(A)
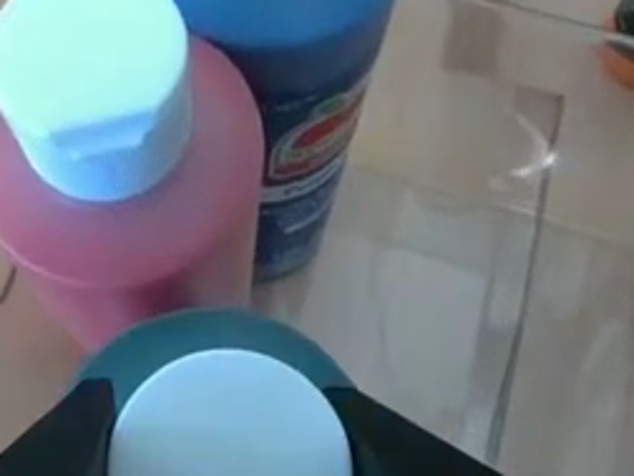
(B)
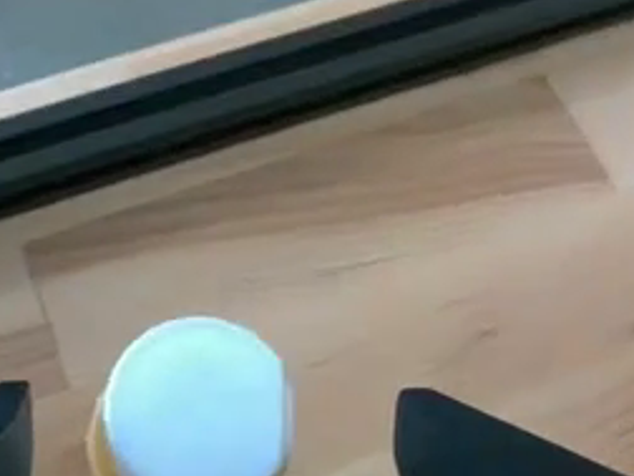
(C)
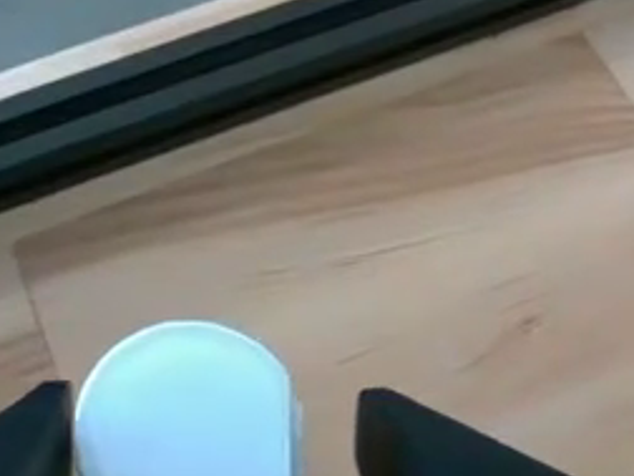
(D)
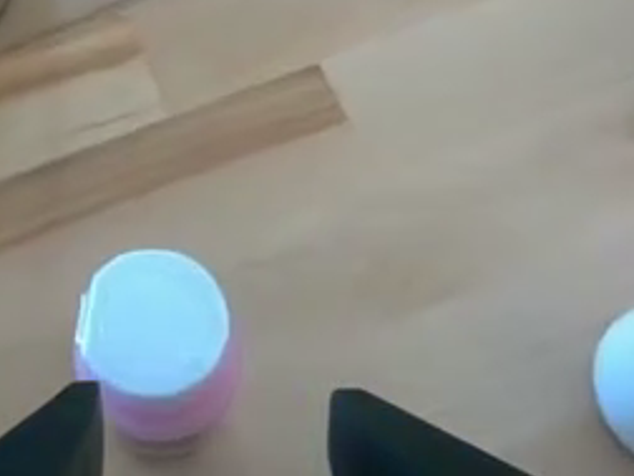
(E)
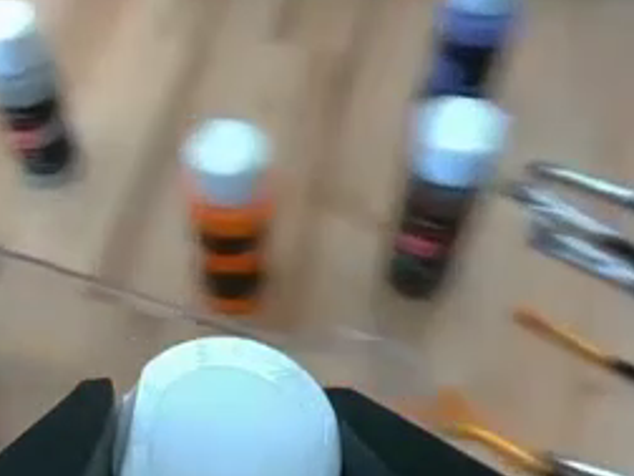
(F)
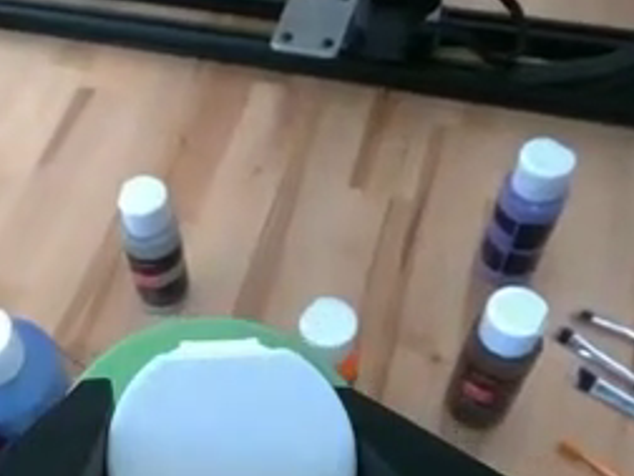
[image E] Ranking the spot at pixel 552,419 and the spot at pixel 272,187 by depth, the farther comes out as the spot at pixel 272,187.
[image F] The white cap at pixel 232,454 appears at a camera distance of 8.6 cm.
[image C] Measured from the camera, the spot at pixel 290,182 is 21.9 cm away.
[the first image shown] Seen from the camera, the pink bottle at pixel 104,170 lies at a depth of 11.2 cm.
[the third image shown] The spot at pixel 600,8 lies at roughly 25.9 cm from the camera.
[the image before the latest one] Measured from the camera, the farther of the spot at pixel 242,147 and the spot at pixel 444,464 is the spot at pixel 242,147.
